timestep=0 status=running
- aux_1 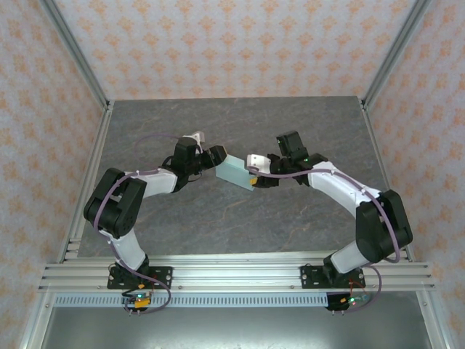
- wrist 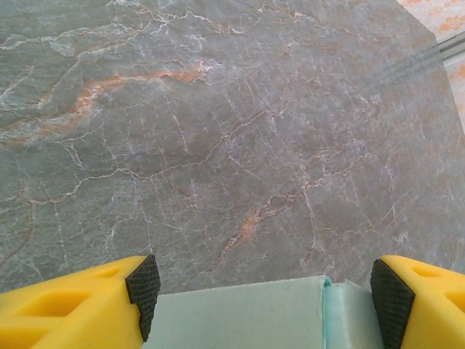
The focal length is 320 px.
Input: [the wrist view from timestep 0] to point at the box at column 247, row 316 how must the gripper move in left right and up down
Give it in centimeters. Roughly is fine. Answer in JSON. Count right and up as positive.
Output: {"right_cm": 0, "up_cm": -1}
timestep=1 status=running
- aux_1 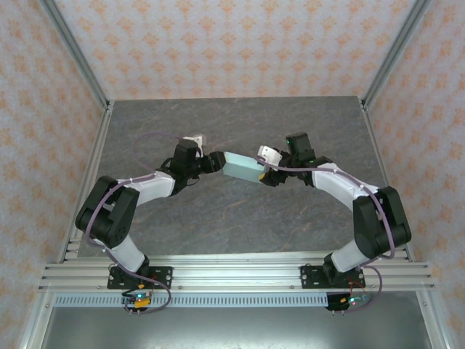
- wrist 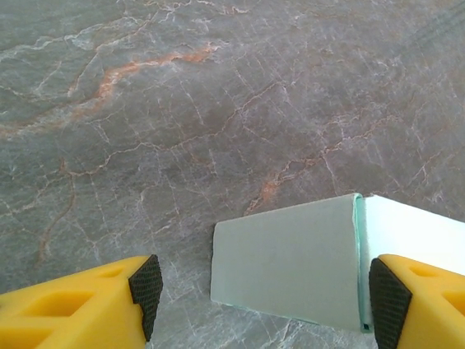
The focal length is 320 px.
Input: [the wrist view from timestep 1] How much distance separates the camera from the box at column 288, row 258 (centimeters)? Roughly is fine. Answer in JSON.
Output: {"answer_cm": 13}
